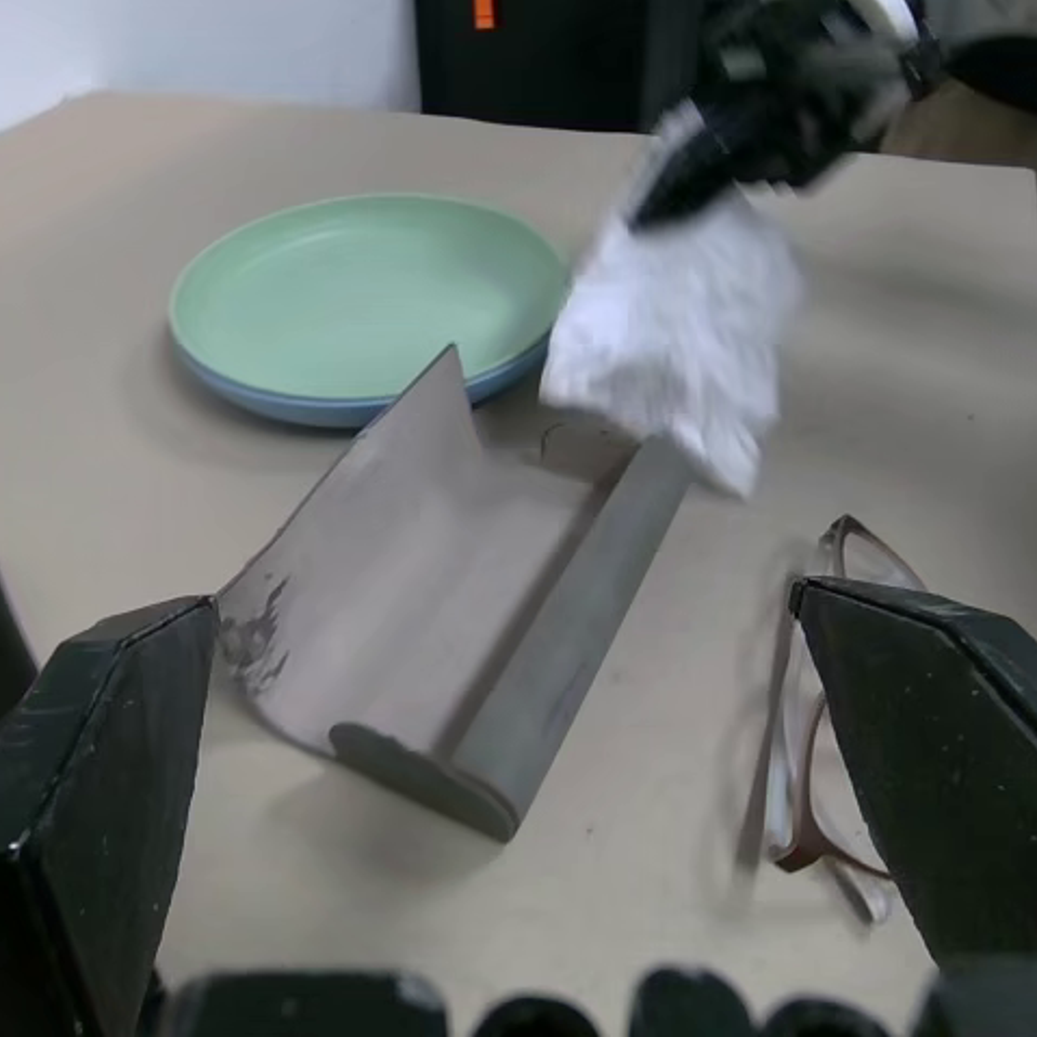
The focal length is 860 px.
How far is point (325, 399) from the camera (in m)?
0.35
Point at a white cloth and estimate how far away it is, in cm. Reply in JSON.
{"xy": [715, 269], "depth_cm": 33.0}
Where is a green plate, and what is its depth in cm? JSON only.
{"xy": [312, 312], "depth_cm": 43.6}
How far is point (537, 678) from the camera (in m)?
0.24
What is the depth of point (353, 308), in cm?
43.8
